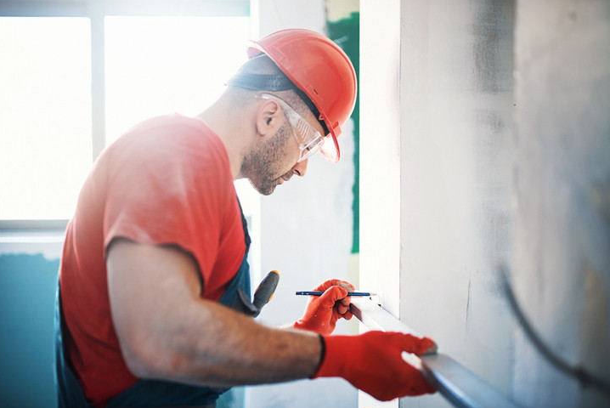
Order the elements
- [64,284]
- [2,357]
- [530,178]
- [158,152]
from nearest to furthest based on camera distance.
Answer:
1. [158,152]
2. [64,284]
3. [530,178]
4. [2,357]

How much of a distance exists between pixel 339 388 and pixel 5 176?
245cm

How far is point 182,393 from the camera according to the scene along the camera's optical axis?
73cm

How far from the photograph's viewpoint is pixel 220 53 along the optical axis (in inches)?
88.8

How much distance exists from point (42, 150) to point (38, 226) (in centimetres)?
50

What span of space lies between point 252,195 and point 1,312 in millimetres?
1628

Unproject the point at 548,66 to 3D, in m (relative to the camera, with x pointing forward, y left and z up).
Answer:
(0.84, -0.57, 0.32)

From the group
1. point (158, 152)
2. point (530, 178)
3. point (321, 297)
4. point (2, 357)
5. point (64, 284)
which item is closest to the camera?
point (158, 152)

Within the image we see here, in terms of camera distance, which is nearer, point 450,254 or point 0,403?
point 450,254

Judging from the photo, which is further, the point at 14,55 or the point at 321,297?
the point at 14,55

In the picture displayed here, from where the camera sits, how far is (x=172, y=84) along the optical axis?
225 centimetres

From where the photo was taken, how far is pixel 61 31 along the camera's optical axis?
232cm

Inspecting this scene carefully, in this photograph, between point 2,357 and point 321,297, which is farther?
point 2,357

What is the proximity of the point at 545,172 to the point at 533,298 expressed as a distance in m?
0.31

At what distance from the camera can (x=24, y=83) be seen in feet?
7.50

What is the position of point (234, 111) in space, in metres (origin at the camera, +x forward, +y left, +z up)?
(0.92, 0.18, 0.24)

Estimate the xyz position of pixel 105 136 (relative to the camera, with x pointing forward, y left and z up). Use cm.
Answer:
(229, 127, 43)

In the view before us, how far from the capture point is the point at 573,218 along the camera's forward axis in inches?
30.8

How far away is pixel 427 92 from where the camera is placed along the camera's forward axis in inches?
36.6

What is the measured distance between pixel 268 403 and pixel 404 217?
144cm

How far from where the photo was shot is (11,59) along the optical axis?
90.1 inches

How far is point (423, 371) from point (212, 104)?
30.9 inches

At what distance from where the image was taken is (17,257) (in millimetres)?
2121
